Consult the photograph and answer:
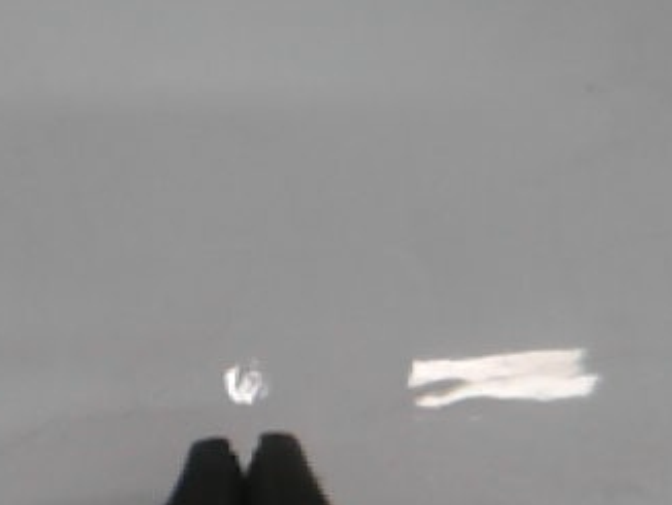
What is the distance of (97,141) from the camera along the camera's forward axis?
0.15 meters

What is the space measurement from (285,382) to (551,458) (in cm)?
3.9

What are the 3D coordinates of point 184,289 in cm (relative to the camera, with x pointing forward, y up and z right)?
(14.9, -0.6, -2.3)

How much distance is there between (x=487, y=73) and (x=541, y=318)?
3.6cm

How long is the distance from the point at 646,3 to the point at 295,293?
65 millimetres

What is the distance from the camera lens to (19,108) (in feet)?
0.49

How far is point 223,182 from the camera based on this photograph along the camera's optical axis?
0.489 feet

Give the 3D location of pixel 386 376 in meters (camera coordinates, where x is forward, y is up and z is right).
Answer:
(0.149, -0.018, 0.007)

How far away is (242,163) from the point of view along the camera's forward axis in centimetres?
14.9

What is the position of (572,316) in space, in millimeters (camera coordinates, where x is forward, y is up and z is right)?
(149, -9, 33)

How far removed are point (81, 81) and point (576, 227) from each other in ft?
0.25

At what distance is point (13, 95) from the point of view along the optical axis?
149 millimetres

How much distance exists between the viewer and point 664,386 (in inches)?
5.84

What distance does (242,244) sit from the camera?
0.15m

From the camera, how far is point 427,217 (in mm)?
148

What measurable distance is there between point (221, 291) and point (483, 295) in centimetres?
3.8

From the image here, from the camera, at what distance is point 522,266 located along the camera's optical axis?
148 millimetres
